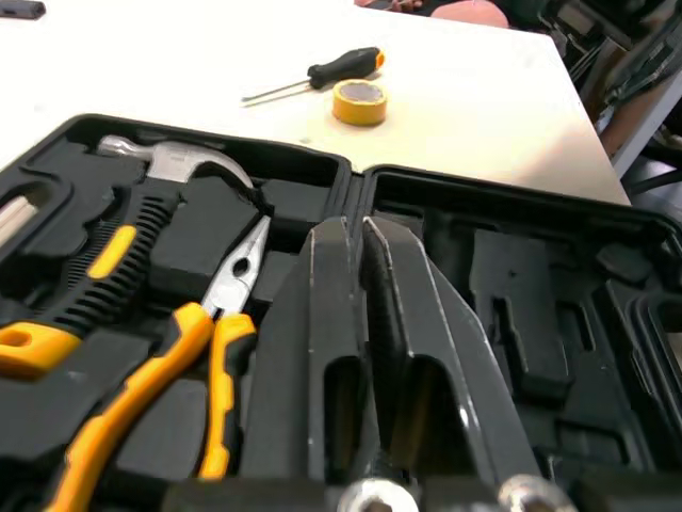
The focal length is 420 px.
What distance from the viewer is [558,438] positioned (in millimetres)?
167

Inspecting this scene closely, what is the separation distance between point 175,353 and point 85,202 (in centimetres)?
10.4

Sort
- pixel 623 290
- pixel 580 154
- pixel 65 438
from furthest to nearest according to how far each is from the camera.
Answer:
pixel 580 154 > pixel 623 290 > pixel 65 438

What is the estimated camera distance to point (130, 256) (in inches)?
7.28

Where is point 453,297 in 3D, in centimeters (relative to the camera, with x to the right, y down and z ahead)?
(1.8, 0.7, 6.7)

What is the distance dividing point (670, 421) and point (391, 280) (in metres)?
0.16

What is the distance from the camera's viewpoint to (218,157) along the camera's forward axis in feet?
0.80

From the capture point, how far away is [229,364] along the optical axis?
0.506ft

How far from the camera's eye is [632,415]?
17.5 cm

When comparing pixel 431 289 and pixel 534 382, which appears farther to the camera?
pixel 534 382

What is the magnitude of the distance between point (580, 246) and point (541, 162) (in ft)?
0.33

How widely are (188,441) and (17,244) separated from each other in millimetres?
117

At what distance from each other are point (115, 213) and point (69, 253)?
0.03m

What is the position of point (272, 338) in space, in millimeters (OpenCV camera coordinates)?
(-10, 12, 61)

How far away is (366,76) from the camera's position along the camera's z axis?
1.281 feet

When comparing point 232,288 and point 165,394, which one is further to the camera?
point 232,288

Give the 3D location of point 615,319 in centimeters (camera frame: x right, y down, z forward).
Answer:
(13.1, 3.1, 19.7)

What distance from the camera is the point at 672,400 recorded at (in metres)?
0.16

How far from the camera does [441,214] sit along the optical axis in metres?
0.25

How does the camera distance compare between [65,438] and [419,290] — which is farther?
[65,438]

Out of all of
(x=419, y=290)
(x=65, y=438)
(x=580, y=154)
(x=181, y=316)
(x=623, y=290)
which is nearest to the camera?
(x=419, y=290)

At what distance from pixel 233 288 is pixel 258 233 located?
3.7 centimetres

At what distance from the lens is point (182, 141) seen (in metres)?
0.25
